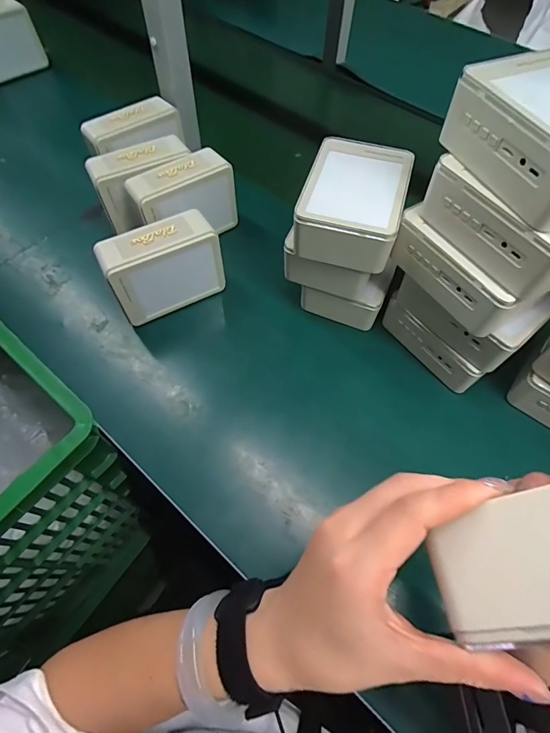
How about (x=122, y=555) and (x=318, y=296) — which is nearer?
(x=318, y=296)

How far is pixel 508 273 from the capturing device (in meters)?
0.33

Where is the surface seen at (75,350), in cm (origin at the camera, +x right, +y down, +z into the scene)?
(-26.1, -2.1, 50.6)

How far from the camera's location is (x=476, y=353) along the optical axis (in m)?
0.41

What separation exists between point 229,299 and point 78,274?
227 mm

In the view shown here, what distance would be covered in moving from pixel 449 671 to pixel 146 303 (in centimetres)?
45.4

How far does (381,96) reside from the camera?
87.4cm

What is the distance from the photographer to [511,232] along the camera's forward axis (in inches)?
12.23

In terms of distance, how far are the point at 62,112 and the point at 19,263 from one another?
385 mm

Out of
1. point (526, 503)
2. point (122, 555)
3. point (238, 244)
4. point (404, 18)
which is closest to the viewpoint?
point (526, 503)

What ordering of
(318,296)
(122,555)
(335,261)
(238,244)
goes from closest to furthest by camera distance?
(335,261), (318,296), (238,244), (122,555)

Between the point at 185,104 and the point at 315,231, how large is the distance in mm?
382

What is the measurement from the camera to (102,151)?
20.78 inches

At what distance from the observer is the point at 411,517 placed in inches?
6.88

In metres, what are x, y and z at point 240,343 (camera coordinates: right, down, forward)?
(-0.048, -0.032, 0.539)

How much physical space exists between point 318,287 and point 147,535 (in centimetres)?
54.4

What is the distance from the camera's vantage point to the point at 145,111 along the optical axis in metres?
0.56

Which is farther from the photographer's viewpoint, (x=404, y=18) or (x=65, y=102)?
(x=404, y=18)

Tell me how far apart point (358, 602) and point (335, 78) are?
1006 millimetres

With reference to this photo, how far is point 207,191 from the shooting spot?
51.4cm

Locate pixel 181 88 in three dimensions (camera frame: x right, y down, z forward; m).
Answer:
(-0.140, -0.416, 0.577)

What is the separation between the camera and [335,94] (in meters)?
0.87
